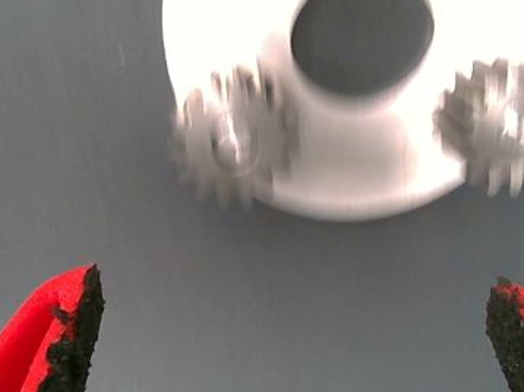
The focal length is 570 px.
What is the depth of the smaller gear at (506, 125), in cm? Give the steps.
Real span ≈ 4.0 cm
Endpoints: (503, 183), (510, 63)
Span in pixels = √((510 − 503)² + (183 − 63)²) = 120 px
Distance from the camera = focal length × real span ÷ span in pixels = 570 × 4.0 ÷ 120 = 19.0 cm
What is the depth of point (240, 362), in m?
0.262
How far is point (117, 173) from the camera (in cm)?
22.2
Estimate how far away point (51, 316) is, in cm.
8.2
